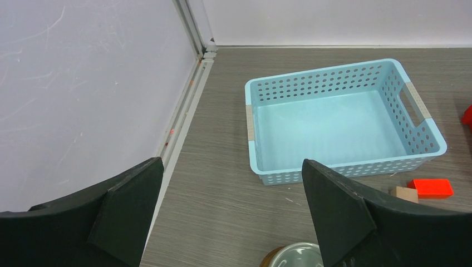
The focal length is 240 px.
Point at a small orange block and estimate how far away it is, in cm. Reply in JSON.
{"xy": [433, 188], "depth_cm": 38.0}
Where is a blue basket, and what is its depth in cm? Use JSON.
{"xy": [328, 116], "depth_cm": 50.8}
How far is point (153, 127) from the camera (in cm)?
57.9
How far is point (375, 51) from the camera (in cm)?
58.6
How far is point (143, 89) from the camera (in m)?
0.527
